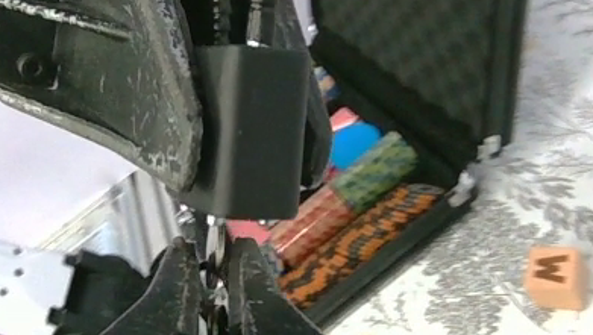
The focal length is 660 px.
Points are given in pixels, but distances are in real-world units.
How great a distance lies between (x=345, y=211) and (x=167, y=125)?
42.4 centimetres

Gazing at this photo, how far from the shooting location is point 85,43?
5.79 inches

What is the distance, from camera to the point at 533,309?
1.474 feet

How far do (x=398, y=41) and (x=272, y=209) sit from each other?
0.480m

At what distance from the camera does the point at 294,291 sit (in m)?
0.511

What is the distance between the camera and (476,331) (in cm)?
45.9

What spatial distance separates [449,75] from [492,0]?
8.7 centimetres

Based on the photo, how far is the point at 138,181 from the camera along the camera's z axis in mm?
787

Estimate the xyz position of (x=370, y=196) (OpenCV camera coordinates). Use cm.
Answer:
(5.7, 2.3, 53.5)

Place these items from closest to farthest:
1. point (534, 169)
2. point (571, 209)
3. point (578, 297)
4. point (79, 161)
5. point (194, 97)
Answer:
1. point (194, 97)
2. point (578, 297)
3. point (571, 209)
4. point (534, 169)
5. point (79, 161)

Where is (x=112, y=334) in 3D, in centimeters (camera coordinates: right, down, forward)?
(-2.6, 2.3, 8.9)

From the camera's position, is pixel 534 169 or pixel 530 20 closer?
pixel 534 169

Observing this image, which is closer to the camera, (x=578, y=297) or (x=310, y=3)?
(x=578, y=297)

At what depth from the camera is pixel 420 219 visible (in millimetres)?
500

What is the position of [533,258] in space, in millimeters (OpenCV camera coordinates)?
(149, 58, 439)

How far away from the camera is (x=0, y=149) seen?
72.4cm

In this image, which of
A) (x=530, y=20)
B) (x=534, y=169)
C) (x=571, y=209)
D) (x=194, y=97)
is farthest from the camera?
(x=530, y=20)

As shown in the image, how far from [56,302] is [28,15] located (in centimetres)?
34.5

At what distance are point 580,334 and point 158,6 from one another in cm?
38.8

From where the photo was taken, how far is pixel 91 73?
0.145 metres

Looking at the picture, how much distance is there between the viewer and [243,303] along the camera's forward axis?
10.3 centimetres

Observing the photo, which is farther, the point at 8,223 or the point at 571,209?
the point at 8,223

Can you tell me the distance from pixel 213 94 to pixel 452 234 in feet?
1.399
